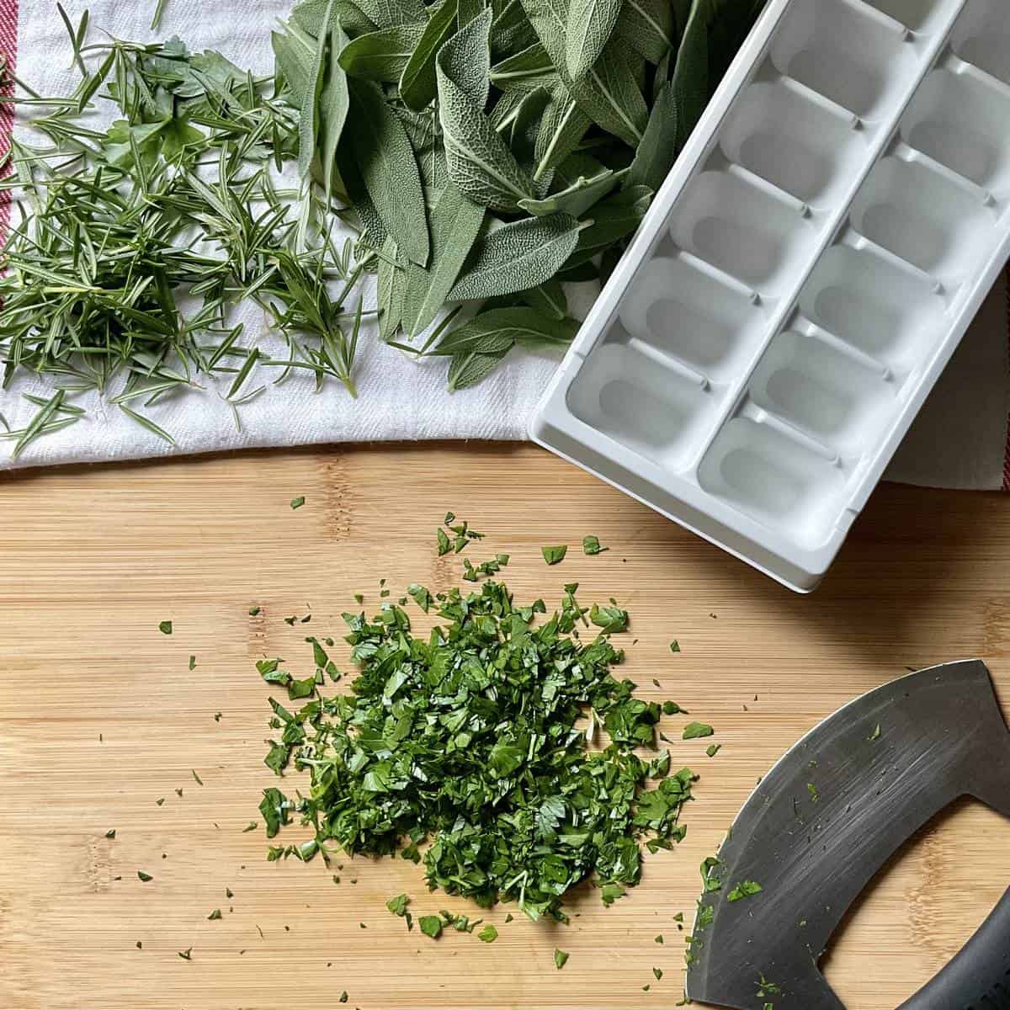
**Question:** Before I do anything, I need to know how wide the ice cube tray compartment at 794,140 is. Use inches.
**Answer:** approximately 1.4 inches

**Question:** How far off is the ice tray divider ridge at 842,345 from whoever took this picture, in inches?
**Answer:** approximately 21.2 inches

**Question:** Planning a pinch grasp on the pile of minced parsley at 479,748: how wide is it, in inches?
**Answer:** approximately 6.2 inches

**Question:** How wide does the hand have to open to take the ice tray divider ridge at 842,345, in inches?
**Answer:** approximately 0.2 inches

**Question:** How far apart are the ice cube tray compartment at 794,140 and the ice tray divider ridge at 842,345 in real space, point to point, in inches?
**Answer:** approximately 3.0 inches

